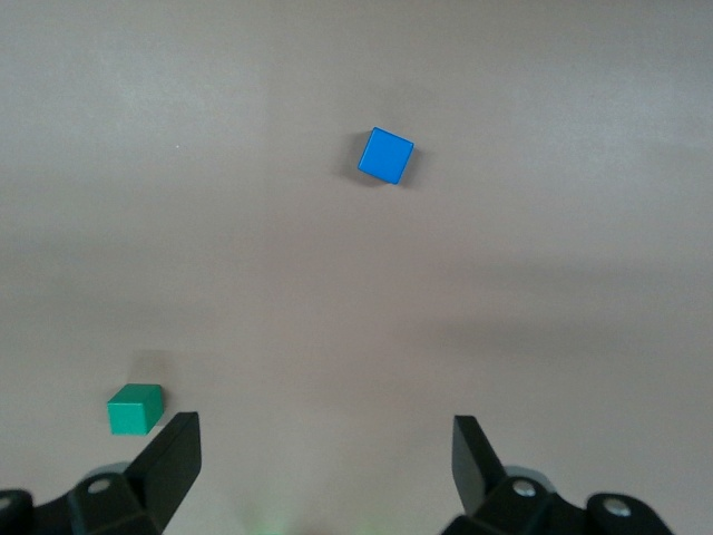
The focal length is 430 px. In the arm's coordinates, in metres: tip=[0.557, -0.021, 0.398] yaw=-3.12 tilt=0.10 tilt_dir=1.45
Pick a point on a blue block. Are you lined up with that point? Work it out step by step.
Blue block: at (387, 151)
Going straight down, the gripper lands at: (351, 248)
Offset right in the image ≈ 0.044 m
Offset up in the image ≈ 0.119 m
Image right, in the arm's axes = (cos(yaw), sin(yaw)) = (cos(-3.12), sin(-3.12)) = (-1.000, -0.022)
Image up, in the arm's axes = (-sin(yaw), cos(yaw)) = (0.022, -1.000)
Move = offset right × image right + offset up × image up = 0.044 × (-1.000, -0.022) + 0.119 × (0.022, -1.000) = (-0.041, -0.120) m
Goal = tip + move = (0.557, -0.021) + (-0.041, -0.120) = (0.516, -0.141) m
Length of the move = √((-0.041)² + (-0.120)²) = 0.127 m
Lined up (within 0.02 m)? 0.127 ≥ 0.02, so no
